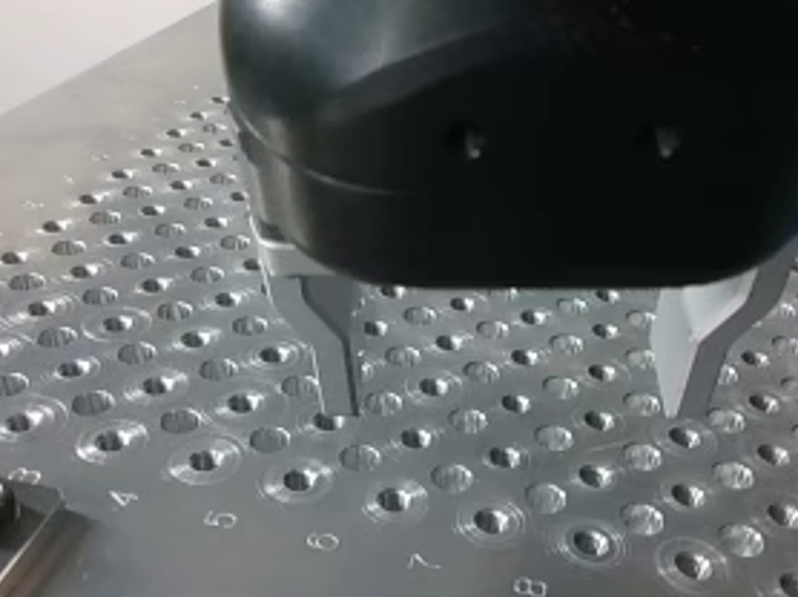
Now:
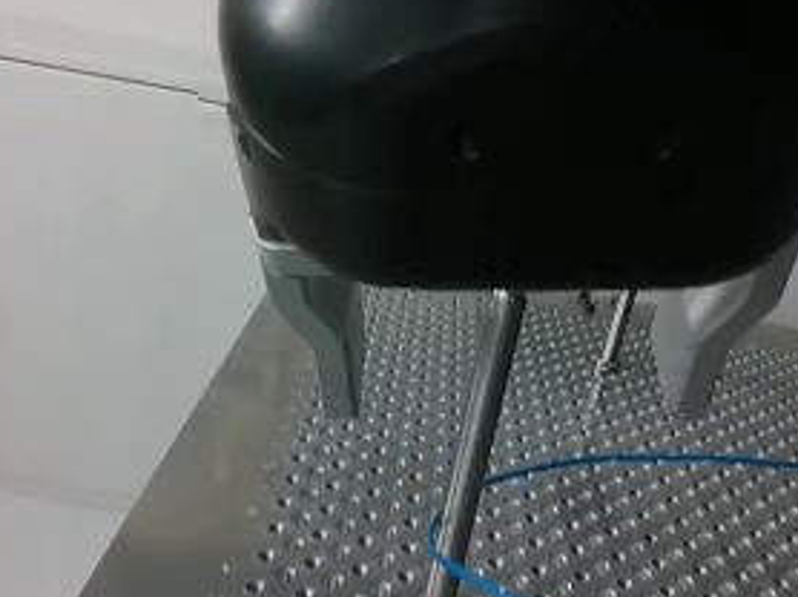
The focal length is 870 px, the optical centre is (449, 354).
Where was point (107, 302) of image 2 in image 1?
hidden
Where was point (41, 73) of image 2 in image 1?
out of view
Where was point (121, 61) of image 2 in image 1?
out of view
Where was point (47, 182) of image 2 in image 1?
out of view
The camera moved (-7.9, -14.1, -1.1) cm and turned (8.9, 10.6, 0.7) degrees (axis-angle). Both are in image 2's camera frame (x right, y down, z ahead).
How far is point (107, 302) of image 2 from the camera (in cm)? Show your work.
Same point in image 1: hidden, so can't triangulate
Depth: about 126.7 cm
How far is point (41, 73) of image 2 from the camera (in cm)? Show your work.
Same point in image 1: out of view, so can't triangulate
Depth: about 113.5 cm
